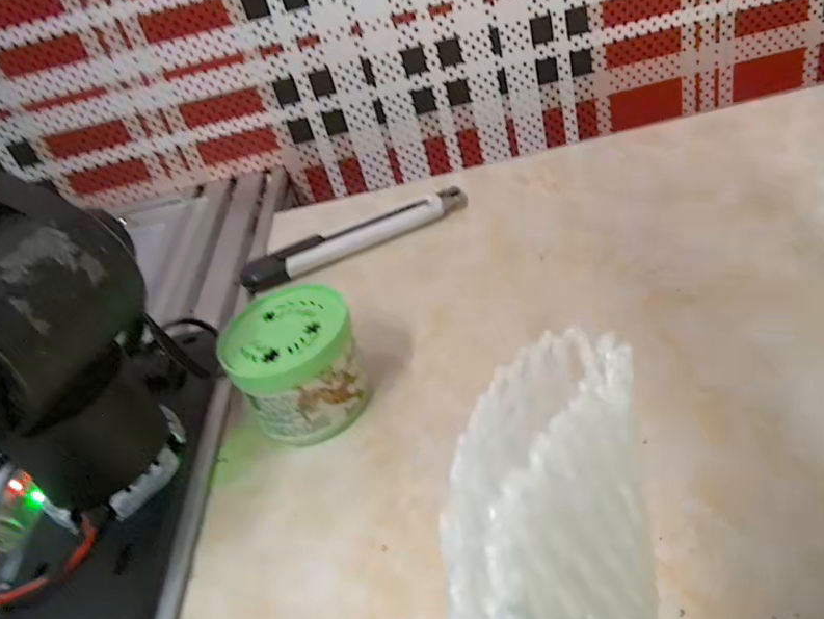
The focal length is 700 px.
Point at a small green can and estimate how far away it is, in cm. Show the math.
Location: (288, 354)
Endpoints: (269, 293), (319, 441)
Size in pixels = sqrt((319 - 269)**2 + (441 - 293)**2) = 156 px
Physical size ~ 7.9 cm
Depth = focal length * physical size / size in pixels = 700 * 7.9 / 156 = 35.4 cm
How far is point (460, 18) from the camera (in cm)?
57.2
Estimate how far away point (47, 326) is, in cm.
27.1
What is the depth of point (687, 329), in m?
0.38
